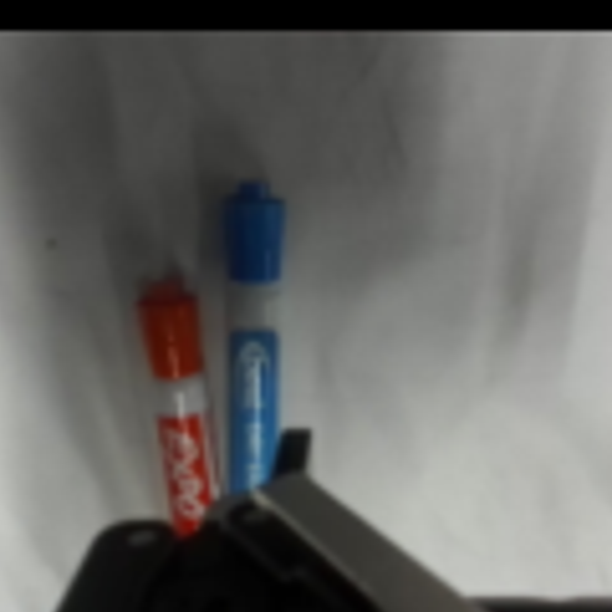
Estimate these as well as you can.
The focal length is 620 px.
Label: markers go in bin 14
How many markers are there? There are two markers.
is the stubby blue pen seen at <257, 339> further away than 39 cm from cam no
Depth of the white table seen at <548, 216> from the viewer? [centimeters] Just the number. 21.2
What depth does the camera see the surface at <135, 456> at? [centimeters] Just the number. 21.0
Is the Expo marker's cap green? No, the Expo marker's cap is red.
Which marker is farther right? The blue one
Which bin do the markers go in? The markers go in bin 14.
